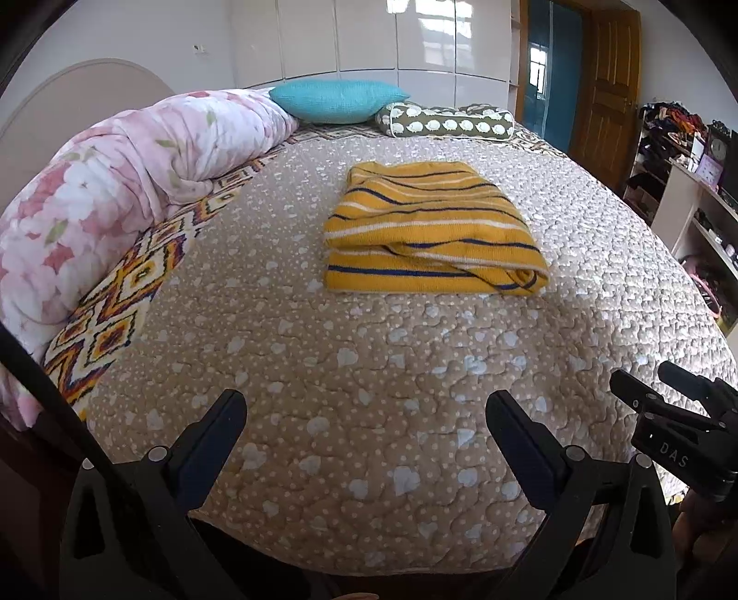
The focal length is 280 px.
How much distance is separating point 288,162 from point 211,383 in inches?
21.51

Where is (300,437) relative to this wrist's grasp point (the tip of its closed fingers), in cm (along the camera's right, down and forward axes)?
(-4.2, 4.6, 3.5)

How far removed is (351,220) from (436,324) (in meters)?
0.11

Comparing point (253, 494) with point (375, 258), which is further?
point (375, 258)

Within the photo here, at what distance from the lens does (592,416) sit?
0.16 metres

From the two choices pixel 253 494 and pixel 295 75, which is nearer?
pixel 253 494

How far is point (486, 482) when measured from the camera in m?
0.14

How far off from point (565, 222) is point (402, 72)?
6.422ft

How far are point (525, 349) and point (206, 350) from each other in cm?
27.0

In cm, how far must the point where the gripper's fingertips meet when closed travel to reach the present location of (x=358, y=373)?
7.2

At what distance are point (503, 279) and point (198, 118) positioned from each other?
1.992 feet

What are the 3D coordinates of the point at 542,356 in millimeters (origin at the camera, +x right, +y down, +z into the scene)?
(144, 38, 198)

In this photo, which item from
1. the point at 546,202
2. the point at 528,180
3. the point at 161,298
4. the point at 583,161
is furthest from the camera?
the point at 583,161

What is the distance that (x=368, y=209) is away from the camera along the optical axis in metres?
0.24

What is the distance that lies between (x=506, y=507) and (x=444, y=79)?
7.648 ft

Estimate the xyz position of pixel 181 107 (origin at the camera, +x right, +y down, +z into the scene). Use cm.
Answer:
(-37.1, -40.6, 36.7)

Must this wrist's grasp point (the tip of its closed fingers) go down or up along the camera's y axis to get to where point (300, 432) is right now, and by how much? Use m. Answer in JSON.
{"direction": "down", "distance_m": 0.044}

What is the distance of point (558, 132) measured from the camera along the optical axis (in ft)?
7.17

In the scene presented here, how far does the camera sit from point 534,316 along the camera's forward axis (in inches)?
8.96

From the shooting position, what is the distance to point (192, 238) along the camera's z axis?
1.222 feet

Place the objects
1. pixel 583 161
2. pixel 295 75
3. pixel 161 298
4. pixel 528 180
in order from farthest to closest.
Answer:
pixel 583 161 → pixel 295 75 → pixel 528 180 → pixel 161 298

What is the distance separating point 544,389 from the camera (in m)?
0.18

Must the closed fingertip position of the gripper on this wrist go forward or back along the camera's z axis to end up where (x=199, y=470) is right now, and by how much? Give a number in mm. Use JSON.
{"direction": "back", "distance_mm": 67}

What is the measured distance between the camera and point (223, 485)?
0.14 m

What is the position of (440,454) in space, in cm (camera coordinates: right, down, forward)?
(4.6, 9.0, 15.6)

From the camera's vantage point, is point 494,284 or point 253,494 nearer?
point 253,494

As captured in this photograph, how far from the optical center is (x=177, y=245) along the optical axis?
13.86 inches
